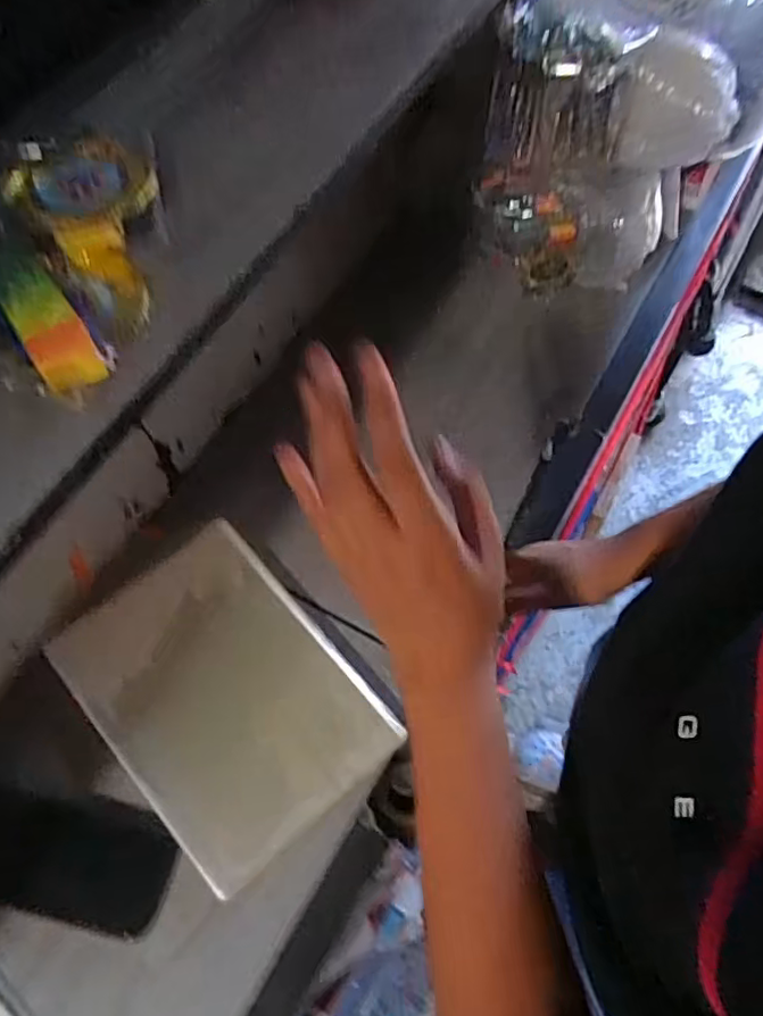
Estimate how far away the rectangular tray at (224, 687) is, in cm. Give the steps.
Edge pixels: (137, 577), (317, 822)
Physical size: about 25.3 cm
Apparent size = sqrt((317 - 137)^2 + (822 - 577)^2) = 304 px
Focal length: about 670 px
Depth = focal length * physical size / apparent size = 670 * 25.3 / 304 = 55.8 cm
